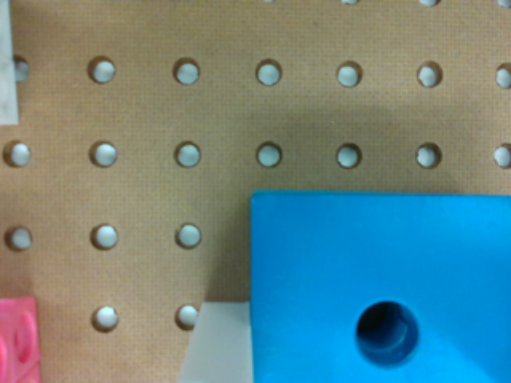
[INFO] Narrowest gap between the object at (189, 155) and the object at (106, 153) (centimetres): 2 cm
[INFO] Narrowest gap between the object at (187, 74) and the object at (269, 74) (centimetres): 2 cm
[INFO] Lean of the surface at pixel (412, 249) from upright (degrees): 89 deg
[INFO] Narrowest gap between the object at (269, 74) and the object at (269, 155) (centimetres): 2 cm
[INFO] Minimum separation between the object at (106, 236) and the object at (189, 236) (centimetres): 2 cm
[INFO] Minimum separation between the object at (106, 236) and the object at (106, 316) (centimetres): 2 cm
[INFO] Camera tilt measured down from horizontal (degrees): 87 deg
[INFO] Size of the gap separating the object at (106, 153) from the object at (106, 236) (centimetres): 2 cm
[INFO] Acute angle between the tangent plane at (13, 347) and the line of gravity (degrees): 5 deg
